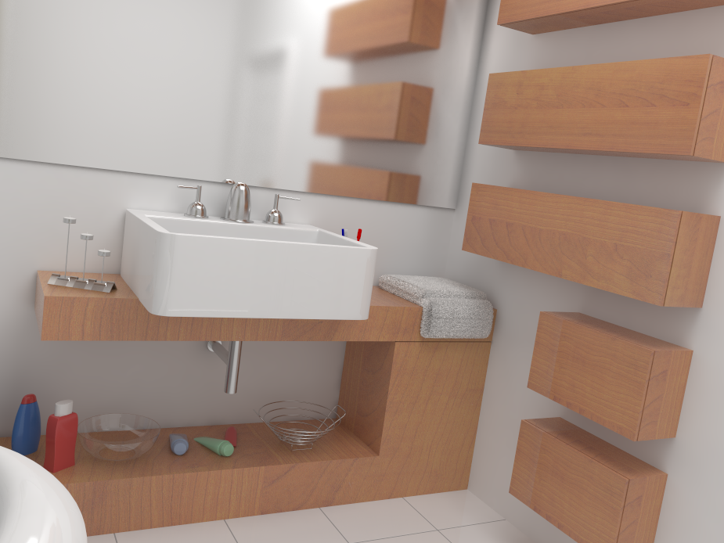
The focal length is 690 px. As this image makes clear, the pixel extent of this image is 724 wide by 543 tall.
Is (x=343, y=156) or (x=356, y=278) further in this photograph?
(x=343, y=156)

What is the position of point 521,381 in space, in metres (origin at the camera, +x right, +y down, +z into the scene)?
(0.56, 0.38, 2.43)

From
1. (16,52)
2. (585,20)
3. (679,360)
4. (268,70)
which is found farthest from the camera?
(268,70)

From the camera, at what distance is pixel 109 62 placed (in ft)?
6.96

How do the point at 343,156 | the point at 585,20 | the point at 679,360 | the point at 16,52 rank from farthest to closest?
the point at 343,156, the point at 585,20, the point at 16,52, the point at 679,360

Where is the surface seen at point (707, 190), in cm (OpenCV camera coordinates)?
(92, -21, 184)

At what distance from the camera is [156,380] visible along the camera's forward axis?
2.39 m

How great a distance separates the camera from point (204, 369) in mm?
2465

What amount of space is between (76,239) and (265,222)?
1.98ft

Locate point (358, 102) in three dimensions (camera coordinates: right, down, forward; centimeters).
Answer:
(-1, -62, 253)

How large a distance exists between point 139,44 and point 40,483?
1549 millimetres

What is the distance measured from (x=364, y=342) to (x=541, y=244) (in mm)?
779

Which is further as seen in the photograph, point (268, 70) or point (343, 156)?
point (343, 156)

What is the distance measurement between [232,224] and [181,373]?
57 centimetres

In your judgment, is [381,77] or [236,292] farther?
[381,77]

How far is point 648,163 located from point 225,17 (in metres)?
1.40

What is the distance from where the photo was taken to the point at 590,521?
1.92 m

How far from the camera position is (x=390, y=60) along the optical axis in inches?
101

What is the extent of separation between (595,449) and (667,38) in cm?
120

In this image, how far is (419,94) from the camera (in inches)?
104

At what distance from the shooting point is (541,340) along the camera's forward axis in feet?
6.97

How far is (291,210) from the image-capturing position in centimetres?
250

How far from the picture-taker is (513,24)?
2355 mm
